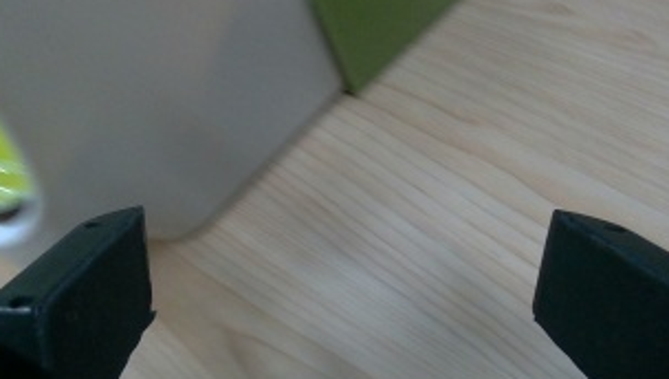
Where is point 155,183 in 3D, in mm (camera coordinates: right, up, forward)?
(-52, 2, 135)

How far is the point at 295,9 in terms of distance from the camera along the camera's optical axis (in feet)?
0.49

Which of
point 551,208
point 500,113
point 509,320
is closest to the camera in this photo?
point 509,320

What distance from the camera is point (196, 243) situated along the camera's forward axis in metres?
0.17

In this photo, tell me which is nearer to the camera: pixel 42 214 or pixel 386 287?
pixel 42 214

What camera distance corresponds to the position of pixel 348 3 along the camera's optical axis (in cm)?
16.7

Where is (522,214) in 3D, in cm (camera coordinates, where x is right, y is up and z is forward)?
(6.8, -0.9, 17.9)

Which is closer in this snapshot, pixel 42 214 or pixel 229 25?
pixel 42 214

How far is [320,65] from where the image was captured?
0.18 m

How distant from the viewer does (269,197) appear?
0.595 feet

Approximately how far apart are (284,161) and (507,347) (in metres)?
0.10

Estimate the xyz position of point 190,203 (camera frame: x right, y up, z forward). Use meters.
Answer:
(-0.048, -0.005, 0.155)

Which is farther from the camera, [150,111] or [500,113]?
[500,113]

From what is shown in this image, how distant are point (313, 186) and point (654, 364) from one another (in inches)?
5.19

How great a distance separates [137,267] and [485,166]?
5.78 inches

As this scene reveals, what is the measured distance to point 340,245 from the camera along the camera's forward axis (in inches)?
6.69

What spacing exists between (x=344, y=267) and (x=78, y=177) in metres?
0.09

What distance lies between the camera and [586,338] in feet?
0.26

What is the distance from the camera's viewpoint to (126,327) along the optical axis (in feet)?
0.25

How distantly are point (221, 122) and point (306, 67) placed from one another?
4.3 cm

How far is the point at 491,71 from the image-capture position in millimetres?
224

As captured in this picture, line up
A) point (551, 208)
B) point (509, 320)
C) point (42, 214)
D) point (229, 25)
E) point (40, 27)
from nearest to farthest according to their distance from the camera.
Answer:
point (40, 27), point (42, 214), point (229, 25), point (509, 320), point (551, 208)

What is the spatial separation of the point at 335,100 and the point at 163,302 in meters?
0.11
